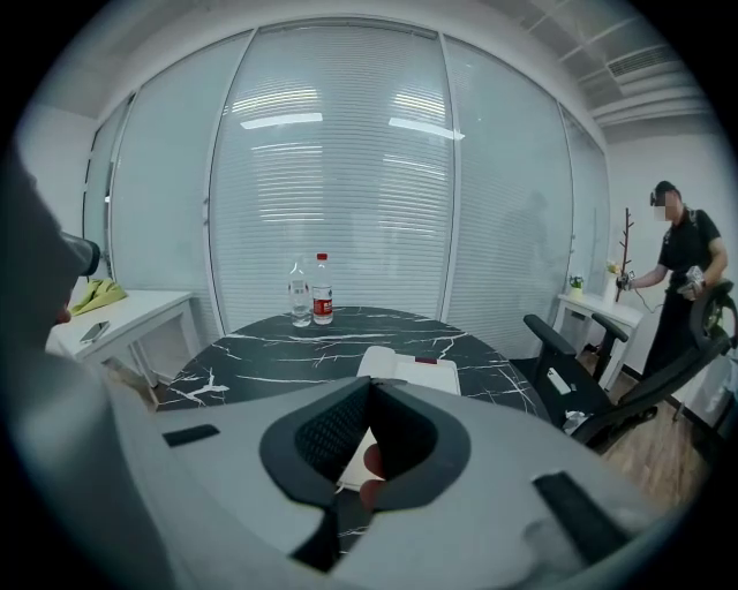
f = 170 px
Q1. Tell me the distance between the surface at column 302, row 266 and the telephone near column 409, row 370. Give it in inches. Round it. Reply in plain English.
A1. Straight-line distance, the surface at column 302, row 266 to the telephone near column 409, row 370: 16in.

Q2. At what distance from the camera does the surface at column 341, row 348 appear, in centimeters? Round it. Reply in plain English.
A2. From the lens, the surface at column 341, row 348 is about 42cm away.

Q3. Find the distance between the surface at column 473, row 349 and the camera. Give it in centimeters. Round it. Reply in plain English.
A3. Measured from the camera, the surface at column 473, row 349 is 43cm away.

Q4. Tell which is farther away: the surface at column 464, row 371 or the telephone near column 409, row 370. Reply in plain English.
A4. Comparing the surface at column 464, row 371 with the telephone near column 409, row 370, the object at greater depth is the surface at column 464, row 371.

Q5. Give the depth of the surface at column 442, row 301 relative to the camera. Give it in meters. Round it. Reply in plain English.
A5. Along the camera's viewing axis, the surface at column 442, row 301 is 0.78m out.

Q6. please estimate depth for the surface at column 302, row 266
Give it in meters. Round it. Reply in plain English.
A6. The surface at column 302, row 266 lies at roughly 0.50m from the camera.

